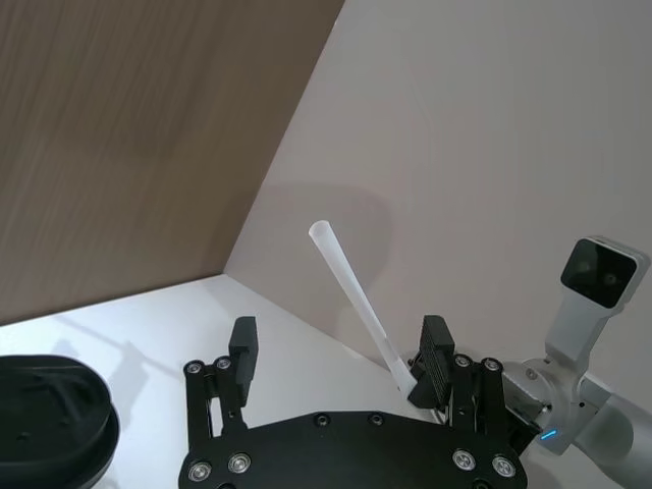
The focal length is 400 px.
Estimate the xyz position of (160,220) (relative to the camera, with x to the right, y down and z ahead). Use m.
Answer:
(-0.220, -0.035, 0.535)

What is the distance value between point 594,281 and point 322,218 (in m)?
0.495

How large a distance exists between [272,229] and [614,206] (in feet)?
1.864

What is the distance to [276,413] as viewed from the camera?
0.453m

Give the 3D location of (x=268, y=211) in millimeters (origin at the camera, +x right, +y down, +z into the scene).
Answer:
(-110, -69, 778)

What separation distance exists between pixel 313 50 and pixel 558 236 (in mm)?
508

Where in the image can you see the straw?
[358,302]

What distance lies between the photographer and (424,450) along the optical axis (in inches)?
4.87

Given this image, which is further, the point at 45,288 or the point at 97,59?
the point at 45,288

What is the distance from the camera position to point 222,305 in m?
0.660

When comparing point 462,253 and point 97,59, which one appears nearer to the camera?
point 97,59

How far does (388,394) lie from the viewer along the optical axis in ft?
2.137

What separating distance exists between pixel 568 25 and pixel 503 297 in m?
0.425

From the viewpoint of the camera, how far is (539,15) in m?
0.604

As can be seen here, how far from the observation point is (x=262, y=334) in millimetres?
625

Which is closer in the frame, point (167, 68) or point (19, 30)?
point (19, 30)

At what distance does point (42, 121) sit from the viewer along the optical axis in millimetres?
325

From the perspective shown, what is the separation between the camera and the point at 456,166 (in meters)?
0.669
